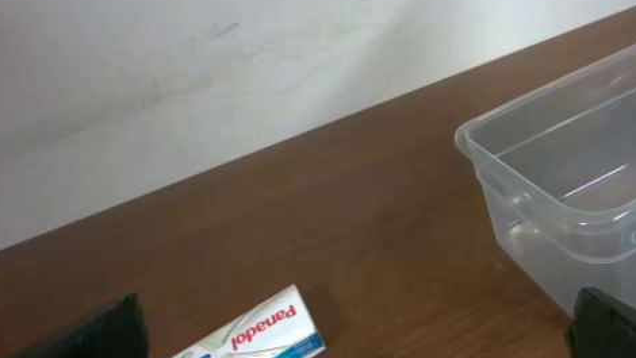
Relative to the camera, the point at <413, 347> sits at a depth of 0.282 meters.
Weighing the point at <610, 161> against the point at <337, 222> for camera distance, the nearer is the point at <610, 161>.
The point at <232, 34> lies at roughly 0.561 meters from the camera.
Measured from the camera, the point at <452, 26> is 0.583 meters away.
